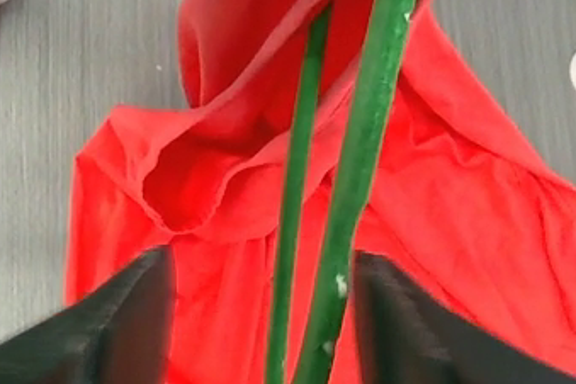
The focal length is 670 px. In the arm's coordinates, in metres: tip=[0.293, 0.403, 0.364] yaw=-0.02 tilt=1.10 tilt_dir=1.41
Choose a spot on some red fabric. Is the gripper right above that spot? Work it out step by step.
Red fabric: at (520, 279)
Where the gripper would land: (263, 269)
Error right in the picture ≈ 0.305 m
Error up in the picture ≈ 0.028 m
Picture right, in the arm's axes = (cos(yaw), sin(yaw)) = (cos(-0.02), sin(-0.02)) = (1.000, -0.020)
Picture up, in the arm's axes = (-sin(yaw), cos(yaw)) = (0.020, 1.000)
Move = error right * picture right + error up * picture up = 0.305 * (1.000, -0.020) + 0.028 * (0.020, 1.000) = (0.306, 0.022) m
Goal = tip + move = (0.293, 0.403) + (0.306, 0.022) = (0.599, 0.425) m
Distance to move = sqrt(0.306^2 + 0.022^2) = 0.307 m
Lined up (within 0.02 m)? 0.307 >= 0.02, so no
